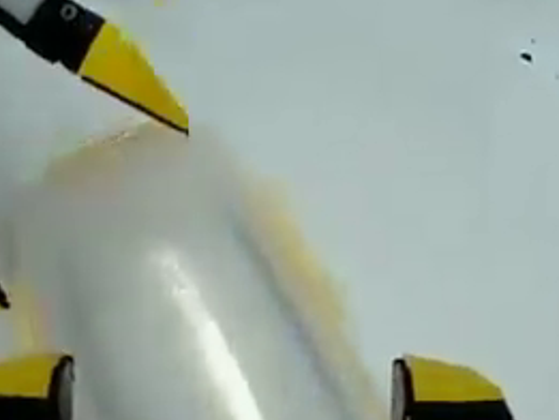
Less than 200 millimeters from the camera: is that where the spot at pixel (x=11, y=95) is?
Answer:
no
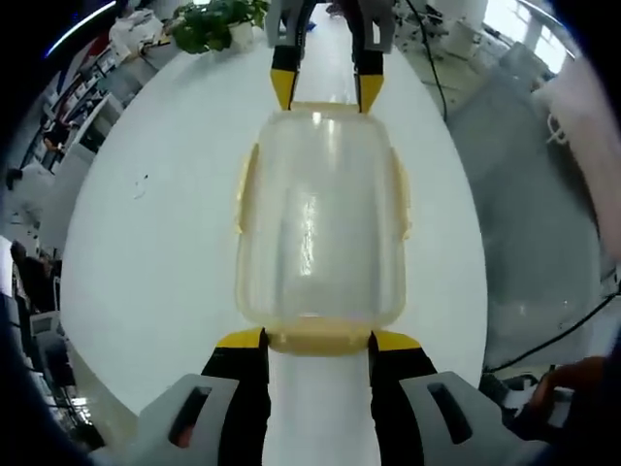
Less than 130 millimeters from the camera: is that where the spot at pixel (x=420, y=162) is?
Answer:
no
